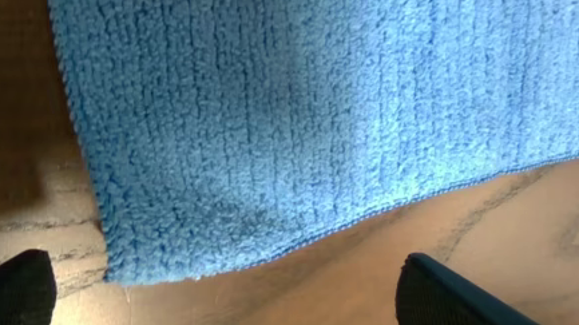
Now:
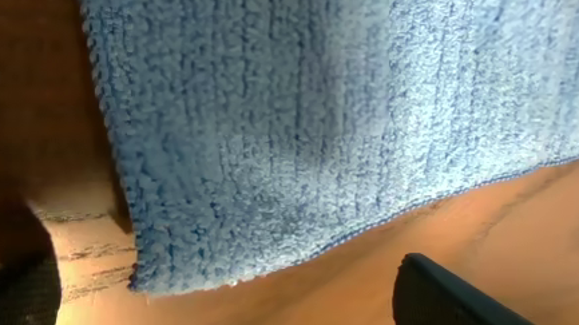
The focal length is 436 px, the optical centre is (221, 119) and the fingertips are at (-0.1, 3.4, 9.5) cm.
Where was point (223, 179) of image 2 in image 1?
[185, 189]
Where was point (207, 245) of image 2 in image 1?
[168, 241]
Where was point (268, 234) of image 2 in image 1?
[226, 235]
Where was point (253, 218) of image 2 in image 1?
[212, 221]
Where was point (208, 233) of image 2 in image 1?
[168, 231]
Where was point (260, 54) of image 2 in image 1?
[209, 82]
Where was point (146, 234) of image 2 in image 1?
[113, 231]
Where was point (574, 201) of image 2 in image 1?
[546, 207]
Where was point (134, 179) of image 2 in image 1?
[103, 186]
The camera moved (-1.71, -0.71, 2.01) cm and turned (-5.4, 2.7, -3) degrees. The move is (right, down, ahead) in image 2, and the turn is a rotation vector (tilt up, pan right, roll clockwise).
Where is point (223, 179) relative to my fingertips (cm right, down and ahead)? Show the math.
Match in image 1: (185, 189)
Lens distortion: small
Without the rotation = (185, 189) rotated by (5.4, -2.7, 3) degrees = (162, 145)
Disparity in x = 162 - 223 = -61 px
Pixels from centre = 162 - 221 = -59 px
Depth = (focal length · move right - pixels from centre · move ahead) / disparity = (436 · (-1.71) - (-59) · 2.01) / (-61) = (-745.56 - (-118.59)) / (-61) = -626.97 / (-61) = 10.3 cm
Right of the camera = (x - centre x) · depth / focal length = (223 - 221) · 10.3 / 436 = 0.0 cm
Down from the camera = (y - centre y) · depth / focal length = (179 - 119) · 10.3 / 436 = 1.4 cm
Offset = (right, down, depth) - fingertips = (0.0, 1.4, 10.3) - (-0.1, 3.4, 9.5) = (0.1, -2.0, 0.8) cm
Would the fingertips close on that exact spot? no
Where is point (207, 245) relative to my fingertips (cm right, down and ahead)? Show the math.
Match in image 1: (168, 241)
Lens distortion: small
Without the rotation = (168, 241) rotated by (5.4, -2.7, 3) degrees = (143, 195)
Disparity in x = 143 - 207 = -64 px
Pixels from centre = 143 - 221 = -78 px
Depth = (focal length · move right - pixels from centre · move ahead) / disparity = (436 · (-1.71) - (-78) · 2.01) / (-64) = (-745.56 - (-156.78)) / (-64) = -588.78 / (-64) = 9.2 cm
Right of the camera = (x - centre x) · depth / focal length = (207 - 221) · 9.2 / 436 = -0.3 cm
Down from the camera = (y - centre y) · depth / focal length = (245 - 119) · 9.2 / 436 = 2.7 cm
Offset = (right, down, depth) - fingertips = (-0.3, 2.7, 9.2) - (-0.1, 3.4, 9.5) = (-0.2, -0.7, -0.3) cm
Would the fingertips close on that exact spot? yes
